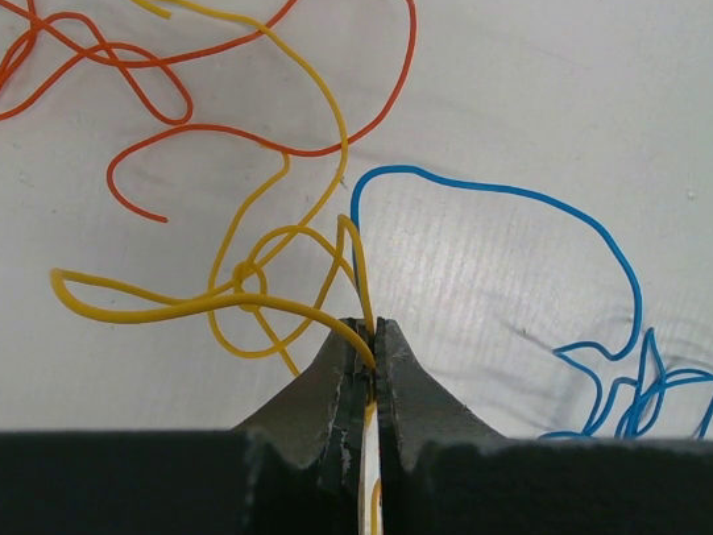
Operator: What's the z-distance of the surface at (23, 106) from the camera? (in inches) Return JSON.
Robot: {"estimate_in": 7}
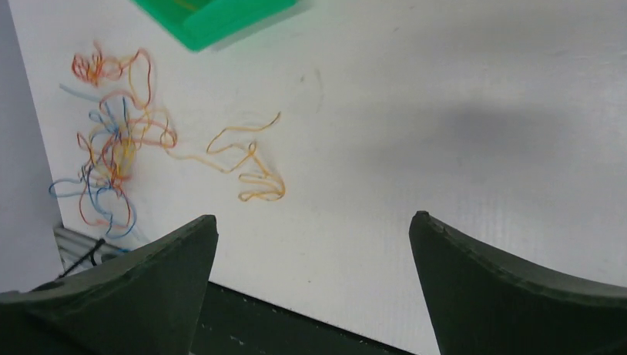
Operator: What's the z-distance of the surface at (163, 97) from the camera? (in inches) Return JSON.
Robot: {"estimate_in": 15}
